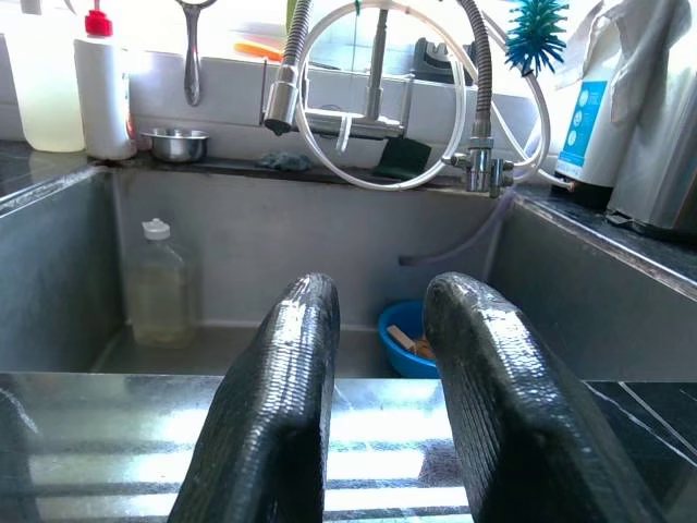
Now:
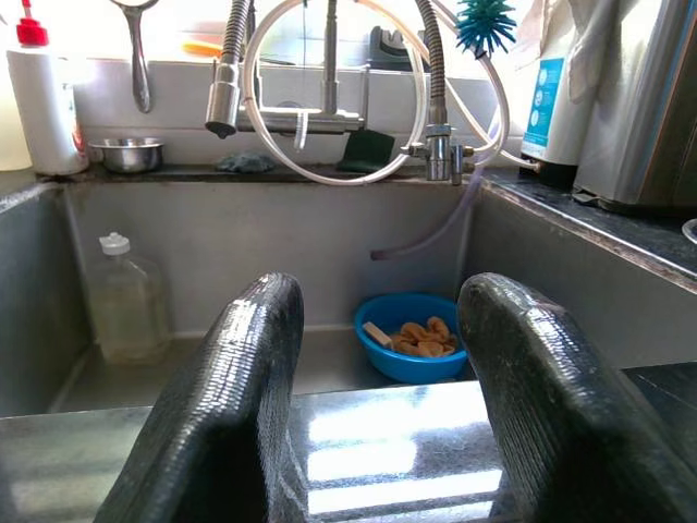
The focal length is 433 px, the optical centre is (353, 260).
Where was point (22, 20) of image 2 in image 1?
[90, 11]
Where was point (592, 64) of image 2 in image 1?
[636, 89]
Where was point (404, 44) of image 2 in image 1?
[448, 56]
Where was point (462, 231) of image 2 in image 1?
[490, 244]
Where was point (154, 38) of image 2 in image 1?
[208, 36]
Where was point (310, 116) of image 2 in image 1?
[354, 120]
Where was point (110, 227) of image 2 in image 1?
[152, 213]
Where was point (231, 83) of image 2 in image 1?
[291, 83]
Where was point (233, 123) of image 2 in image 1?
[290, 122]
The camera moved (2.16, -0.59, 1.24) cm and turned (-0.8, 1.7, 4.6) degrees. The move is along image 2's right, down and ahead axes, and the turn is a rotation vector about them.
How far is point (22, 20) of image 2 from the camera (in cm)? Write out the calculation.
Match in image 1: (90, 11)
Lens distortion: small
With the camera's turn undone = (90, 11) rotated by (0.8, -1.7, -4.6) degrees = (50, 21)
Shift in x = 50 - 22 = 28 px
Pixels from centre = 50 - 353 = -303 px
Depth = (focal length · move right - pixels from centre · move ahead) / shift = (433 · 2.16 - (-303) · 1.24) / 28 = (935.28 - (-375.72)) / 28 = 1311 / 28 = 46.8 cm
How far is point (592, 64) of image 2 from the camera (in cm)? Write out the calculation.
Match in image 1: (636, 89)
Lens distortion: small
With the camera's turn undone = (636, 89) rotated by (0.8, -1.7, -4.6) degrees = (605, 64)
Shift in x = 605 - 592 = 13 px
Pixels from centre = 605 - 353 = 252 px
Depth = (focal length · move right - pixels from centre · move ahead) / shift = (433 · 2.16 - 252 · 1.24) / 13 = (935.28 - 312.48) / 13 = 622.8 / 13 = 47.9 cm
